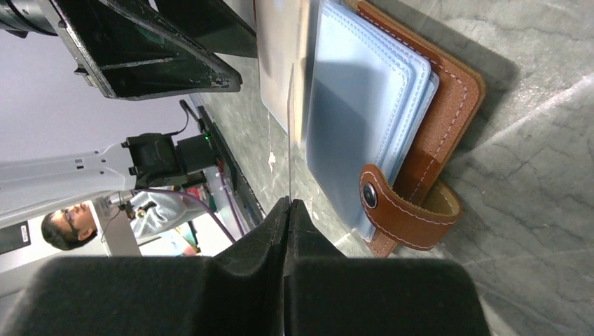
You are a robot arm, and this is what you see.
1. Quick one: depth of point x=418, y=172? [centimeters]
10.7
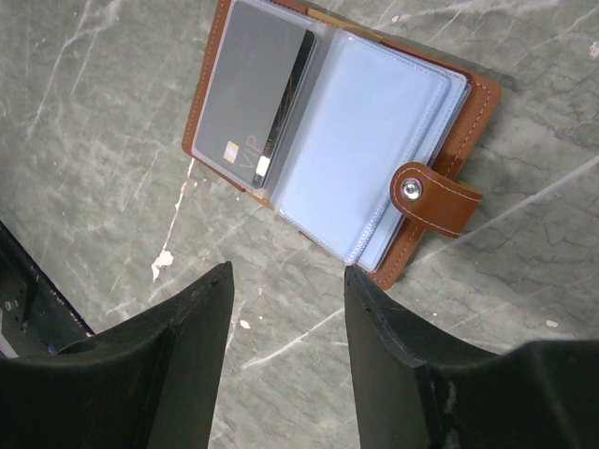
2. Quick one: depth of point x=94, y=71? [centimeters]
30.5
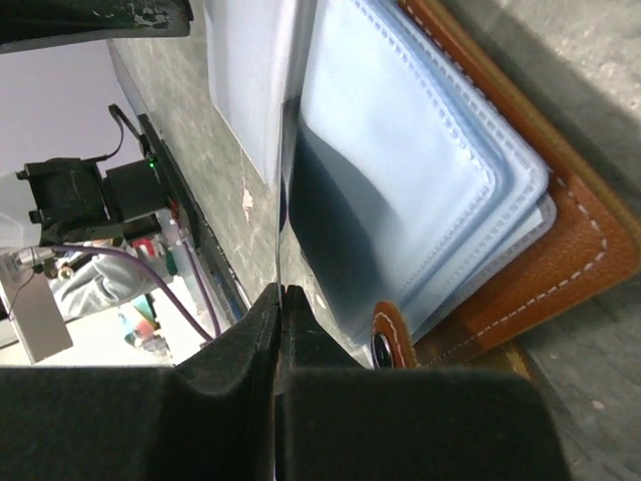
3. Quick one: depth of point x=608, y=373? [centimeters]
7.5
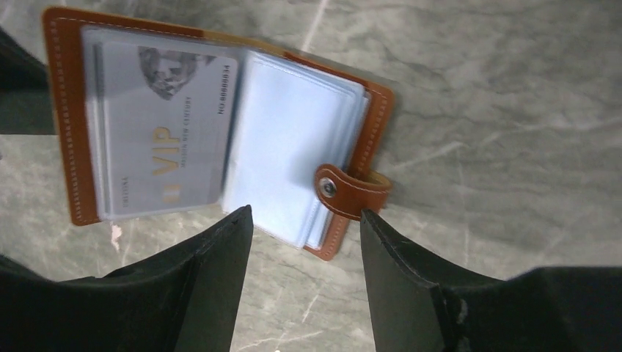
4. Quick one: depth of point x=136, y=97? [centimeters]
13.8
